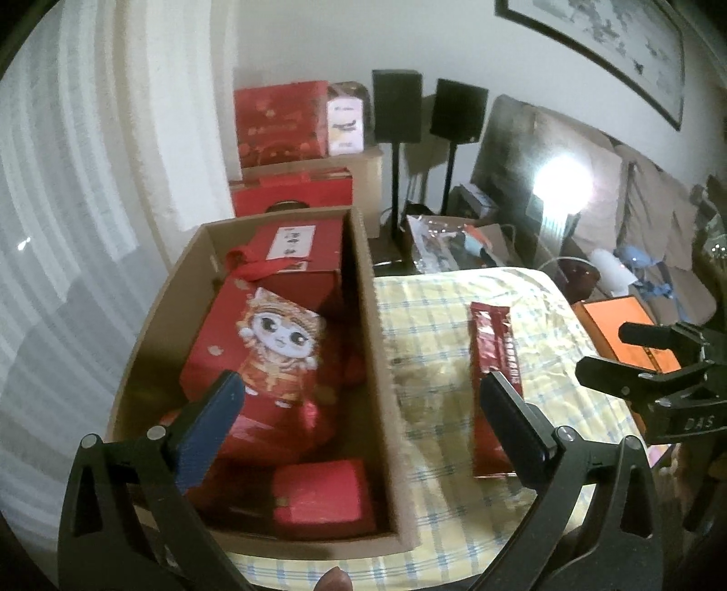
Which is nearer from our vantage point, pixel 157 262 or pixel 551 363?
pixel 551 363

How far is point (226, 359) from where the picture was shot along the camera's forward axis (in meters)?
0.218

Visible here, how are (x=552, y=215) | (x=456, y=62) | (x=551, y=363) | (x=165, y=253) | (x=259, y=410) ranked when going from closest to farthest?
1. (x=259, y=410)
2. (x=551, y=363)
3. (x=165, y=253)
4. (x=552, y=215)
5. (x=456, y=62)

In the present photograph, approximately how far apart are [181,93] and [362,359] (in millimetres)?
450

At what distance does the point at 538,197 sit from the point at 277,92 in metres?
0.706

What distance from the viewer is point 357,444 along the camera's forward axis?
0.804 ft

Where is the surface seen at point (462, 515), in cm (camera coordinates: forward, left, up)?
(19.1, -9.5, -20.9)

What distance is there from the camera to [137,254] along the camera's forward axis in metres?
0.308

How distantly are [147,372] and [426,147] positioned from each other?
3.711ft

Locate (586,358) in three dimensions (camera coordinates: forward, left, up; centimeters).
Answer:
(11.8, -12.7, -3.7)

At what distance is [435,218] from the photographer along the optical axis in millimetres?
827

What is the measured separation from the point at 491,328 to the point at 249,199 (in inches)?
22.13

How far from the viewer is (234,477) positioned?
173mm

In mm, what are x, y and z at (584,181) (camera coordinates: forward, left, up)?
(751, -847, 425)

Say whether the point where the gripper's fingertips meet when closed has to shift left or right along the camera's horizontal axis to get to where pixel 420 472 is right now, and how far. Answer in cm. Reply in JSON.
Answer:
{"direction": "right", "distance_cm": 5.8}

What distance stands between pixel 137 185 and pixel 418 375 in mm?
431

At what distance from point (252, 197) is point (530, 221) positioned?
77.7 centimetres

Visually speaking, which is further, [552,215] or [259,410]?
[552,215]

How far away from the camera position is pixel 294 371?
257mm

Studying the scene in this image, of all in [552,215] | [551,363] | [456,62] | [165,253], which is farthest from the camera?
[456,62]

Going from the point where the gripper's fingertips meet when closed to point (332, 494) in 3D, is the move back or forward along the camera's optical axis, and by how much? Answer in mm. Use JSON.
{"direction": "forward", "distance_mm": 20}

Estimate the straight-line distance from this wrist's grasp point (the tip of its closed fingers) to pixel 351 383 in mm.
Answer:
166

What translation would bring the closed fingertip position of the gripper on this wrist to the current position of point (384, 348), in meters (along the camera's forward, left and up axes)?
(0.076, -0.018, -0.006)

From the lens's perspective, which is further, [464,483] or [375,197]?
[375,197]

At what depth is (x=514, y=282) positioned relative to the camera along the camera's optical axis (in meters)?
0.435

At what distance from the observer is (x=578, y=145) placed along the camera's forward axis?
0.721 meters

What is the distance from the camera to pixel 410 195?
1.146 meters
